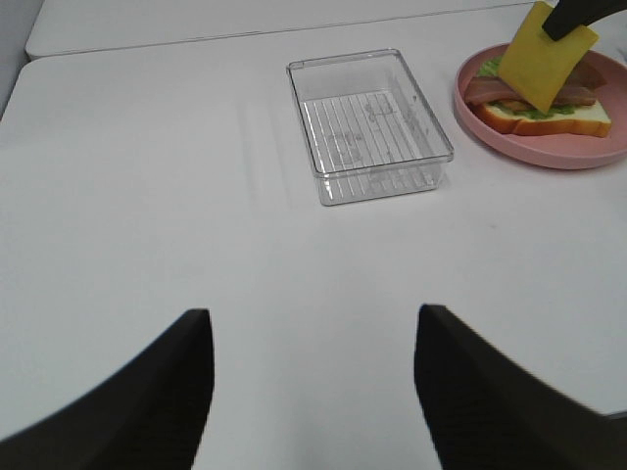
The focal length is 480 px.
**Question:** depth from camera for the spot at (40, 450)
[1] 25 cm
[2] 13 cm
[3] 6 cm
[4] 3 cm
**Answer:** 3

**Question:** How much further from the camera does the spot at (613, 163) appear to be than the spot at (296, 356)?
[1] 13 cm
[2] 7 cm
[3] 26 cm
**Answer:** 1

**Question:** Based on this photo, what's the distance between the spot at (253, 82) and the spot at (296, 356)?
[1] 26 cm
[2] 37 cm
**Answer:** 2

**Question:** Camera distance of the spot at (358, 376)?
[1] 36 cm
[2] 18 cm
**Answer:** 1

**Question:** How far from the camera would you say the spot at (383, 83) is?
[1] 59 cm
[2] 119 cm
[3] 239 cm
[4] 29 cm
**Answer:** 1

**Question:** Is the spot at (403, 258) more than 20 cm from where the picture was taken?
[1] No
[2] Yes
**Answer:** 2

